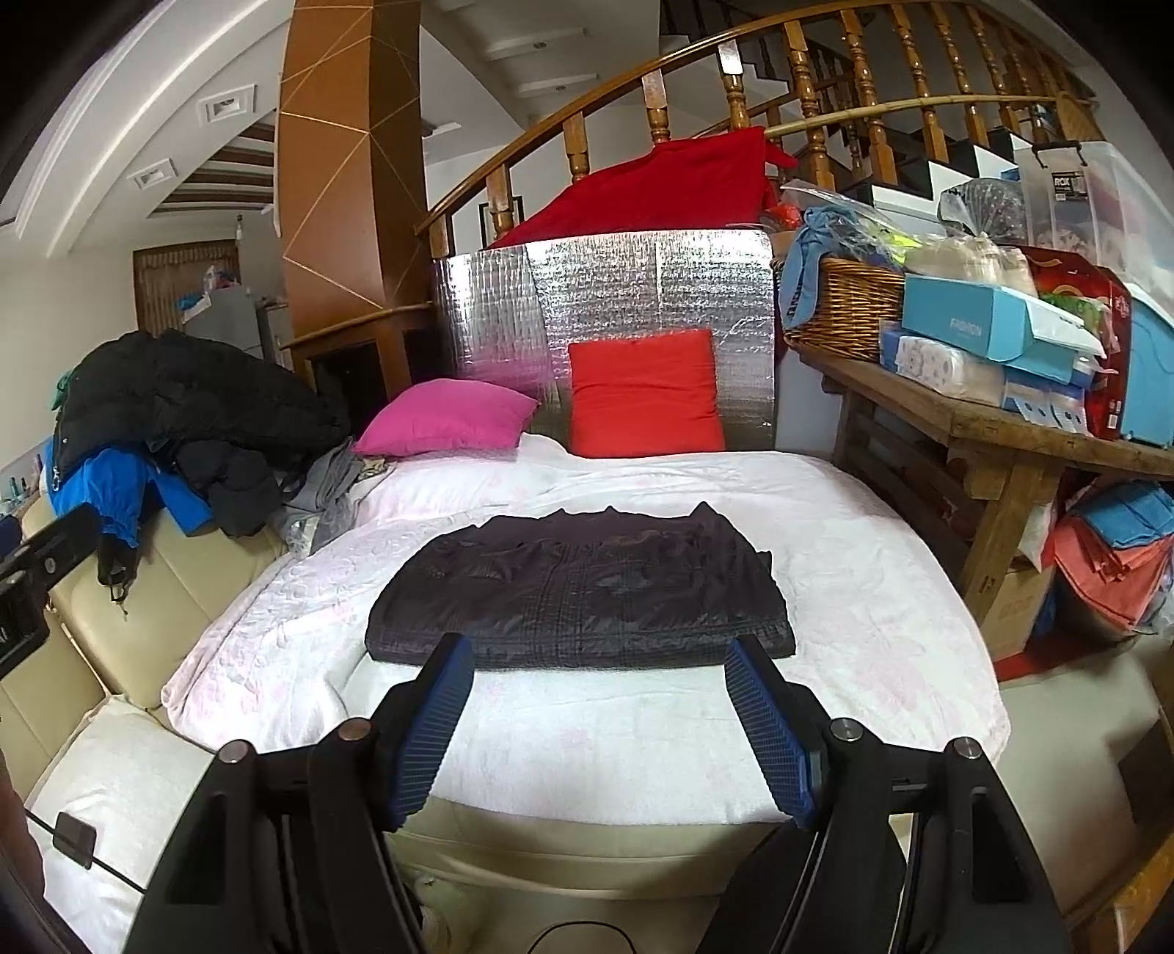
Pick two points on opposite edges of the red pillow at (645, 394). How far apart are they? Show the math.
True size: about 37.5 cm
Edge pixels: (572, 400), (715, 389)
Size in pixels = sqrt((715 - 572)^2 + (400 - 389)^2) = 143 px
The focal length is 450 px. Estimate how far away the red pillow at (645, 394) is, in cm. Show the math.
Depth = focal length * true size / size in pixels = 450 * 37.5 / 143 = 118.0 cm
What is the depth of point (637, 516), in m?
0.73
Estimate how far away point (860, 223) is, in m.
0.62
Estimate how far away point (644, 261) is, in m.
1.09
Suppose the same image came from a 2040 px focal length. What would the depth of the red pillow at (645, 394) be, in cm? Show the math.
Depth = focal length * true size / size in pixels = 2040 * 37.5 / 143 = 535.0 cm
